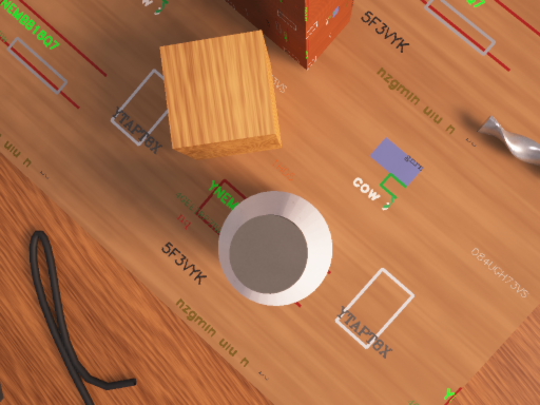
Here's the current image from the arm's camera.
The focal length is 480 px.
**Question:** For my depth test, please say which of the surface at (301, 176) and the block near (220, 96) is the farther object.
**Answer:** the surface at (301, 176)

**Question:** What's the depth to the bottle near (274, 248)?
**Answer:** 7.1 inches

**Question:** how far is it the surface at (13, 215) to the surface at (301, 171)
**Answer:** 7.2 inches

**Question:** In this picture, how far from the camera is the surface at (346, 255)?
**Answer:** 11.1 inches

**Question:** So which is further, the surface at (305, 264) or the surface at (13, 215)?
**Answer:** the surface at (13, 215)

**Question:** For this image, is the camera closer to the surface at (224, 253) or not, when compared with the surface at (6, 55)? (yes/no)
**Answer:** yes

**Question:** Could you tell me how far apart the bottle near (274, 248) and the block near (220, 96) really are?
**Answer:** 3.7 inches

